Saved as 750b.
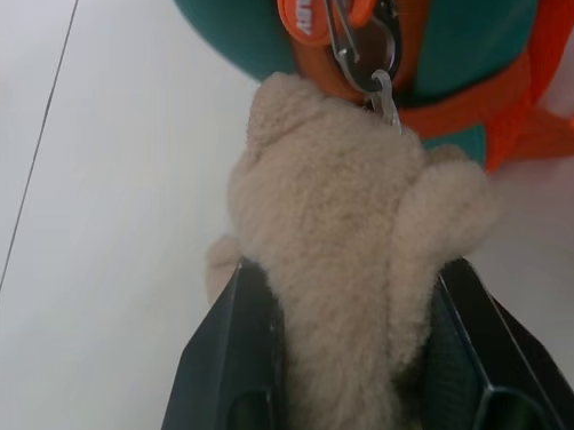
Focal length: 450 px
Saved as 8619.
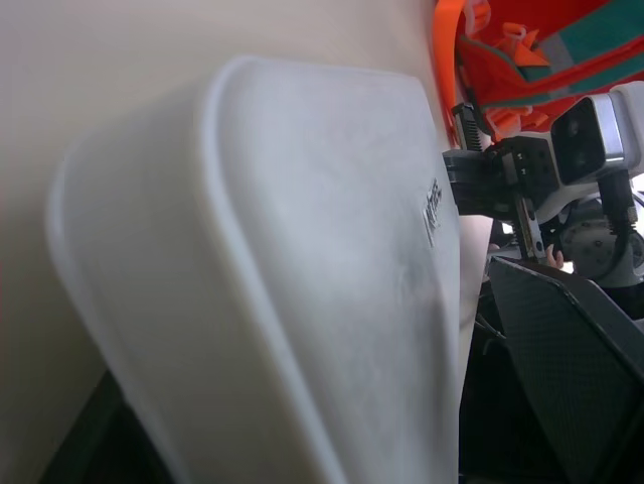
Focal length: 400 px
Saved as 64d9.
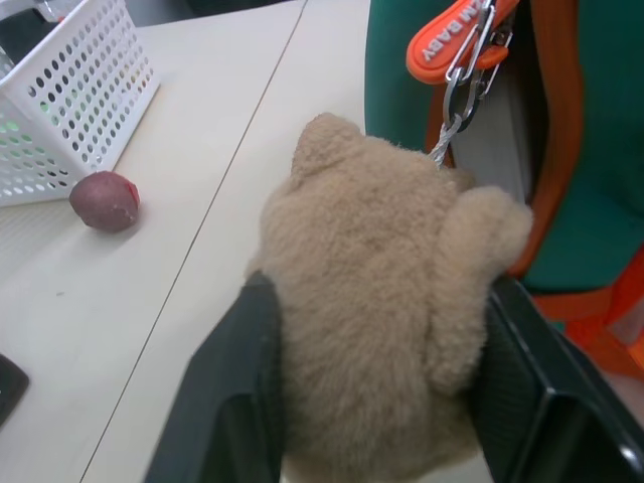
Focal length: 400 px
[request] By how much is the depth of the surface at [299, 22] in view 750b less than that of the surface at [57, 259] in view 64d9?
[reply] 0.327 m.
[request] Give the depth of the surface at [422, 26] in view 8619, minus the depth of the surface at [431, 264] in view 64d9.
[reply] 0.273 m.
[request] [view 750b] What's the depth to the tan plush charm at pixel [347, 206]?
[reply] 0.073 m.
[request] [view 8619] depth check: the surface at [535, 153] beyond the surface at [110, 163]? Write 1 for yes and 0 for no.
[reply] 1
